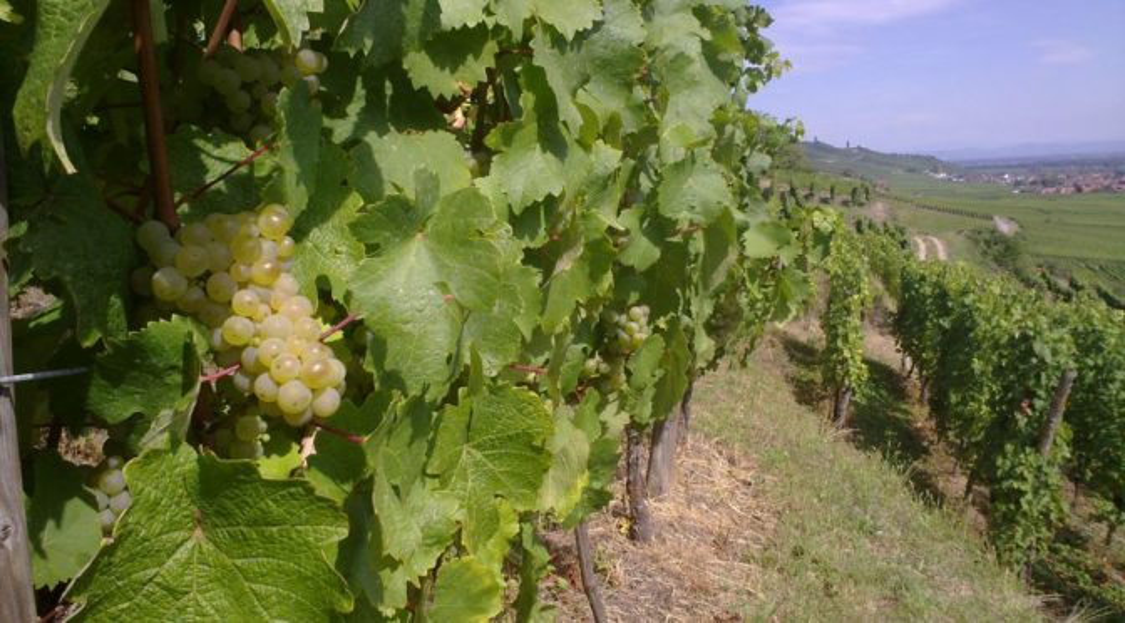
<question>Tell me the width of the grape leaf at pixel (432,287) in the real world. In mm, please. Roughly is fine.</question>
<answer>About 139 millimeters.</answer>
<question>Let me know the length of the bunch of white grapes at pixel (248,315). In mm, please. Roughly is fine.</question>
<answer>About 147 millimeters.</answer>
<question>In this picture, how far from the camera is the bunch of white grapes at pixel (248,315) (mm)? Roughly is fine.</question>
<answer>About 696 millimeters.</answer>
